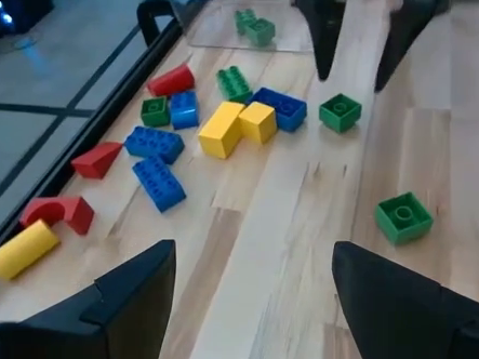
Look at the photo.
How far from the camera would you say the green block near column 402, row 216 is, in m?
That's 0.289m.
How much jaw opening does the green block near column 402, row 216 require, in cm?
It measures about 3.7cm.
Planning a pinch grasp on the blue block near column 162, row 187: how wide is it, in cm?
I'd put it at 3.0cm.
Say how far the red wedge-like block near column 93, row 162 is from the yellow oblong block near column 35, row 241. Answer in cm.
10.7cm
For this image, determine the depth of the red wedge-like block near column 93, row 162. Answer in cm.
Estimated at 39.6cm.
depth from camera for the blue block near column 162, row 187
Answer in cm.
About 35.5cm from the camera.
